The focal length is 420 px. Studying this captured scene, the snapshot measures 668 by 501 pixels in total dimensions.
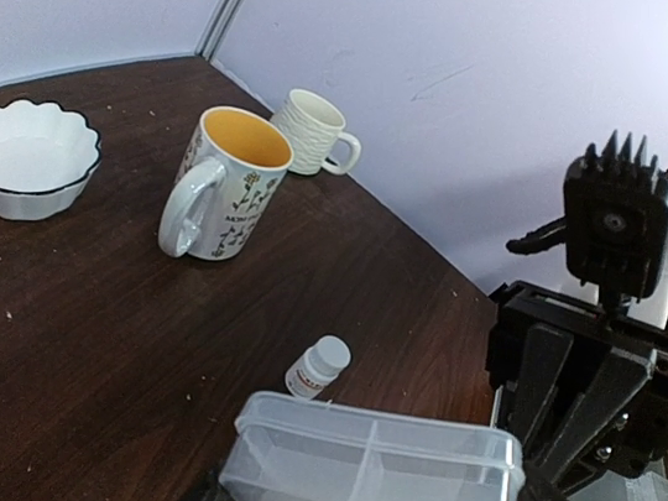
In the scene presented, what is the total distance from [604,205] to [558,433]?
75 millimetres

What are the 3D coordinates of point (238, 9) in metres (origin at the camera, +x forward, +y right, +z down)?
(0.682, -0.186, -0.451)

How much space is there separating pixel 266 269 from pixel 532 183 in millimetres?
439

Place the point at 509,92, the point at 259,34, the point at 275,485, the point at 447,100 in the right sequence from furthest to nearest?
1. the point at 259,34
2. the point at 447,100
3. the point at 509,92
4. the point at 275,485

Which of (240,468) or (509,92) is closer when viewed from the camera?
(240,468)

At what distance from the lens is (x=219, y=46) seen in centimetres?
72.6

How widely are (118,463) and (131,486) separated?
18 millimetres

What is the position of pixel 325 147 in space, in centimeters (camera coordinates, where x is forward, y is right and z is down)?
(55.4, -1.2, -13.9)

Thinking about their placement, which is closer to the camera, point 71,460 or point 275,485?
point 275,485

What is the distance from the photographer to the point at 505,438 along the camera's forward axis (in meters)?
0.07

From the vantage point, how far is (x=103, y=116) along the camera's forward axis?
437 millimetres

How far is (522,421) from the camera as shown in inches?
4.87

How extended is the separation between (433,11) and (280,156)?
39.8cm

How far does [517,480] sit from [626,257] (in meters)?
0.08

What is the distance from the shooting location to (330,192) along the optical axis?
59.3cm

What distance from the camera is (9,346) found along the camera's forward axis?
0.23 metres

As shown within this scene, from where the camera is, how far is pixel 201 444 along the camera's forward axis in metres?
0.27

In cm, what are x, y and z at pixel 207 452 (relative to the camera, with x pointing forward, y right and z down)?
(26.4, -9.2, 14.1)

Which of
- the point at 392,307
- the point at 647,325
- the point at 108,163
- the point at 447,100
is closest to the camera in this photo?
the point at 647,325

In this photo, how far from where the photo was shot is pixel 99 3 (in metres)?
0.45

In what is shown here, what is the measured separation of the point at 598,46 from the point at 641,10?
9.4cm

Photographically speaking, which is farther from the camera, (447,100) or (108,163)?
(447,100)

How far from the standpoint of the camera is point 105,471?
215mm
